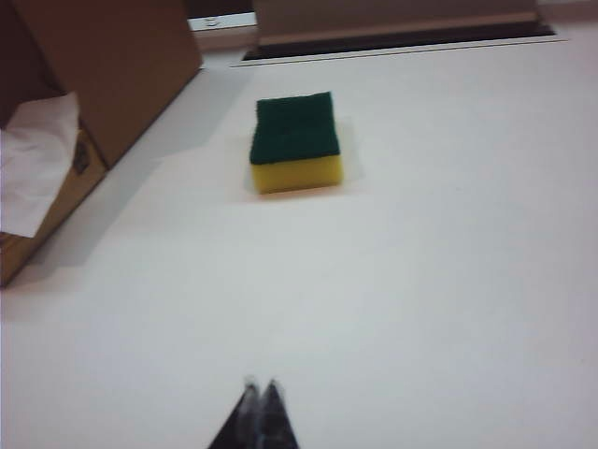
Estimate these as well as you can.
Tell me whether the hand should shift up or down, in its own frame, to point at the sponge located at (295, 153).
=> Down.
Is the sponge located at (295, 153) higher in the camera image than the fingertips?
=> Yes.
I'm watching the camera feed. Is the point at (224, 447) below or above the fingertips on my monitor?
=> Below.
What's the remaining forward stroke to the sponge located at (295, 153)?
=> Around 23.6 cm.
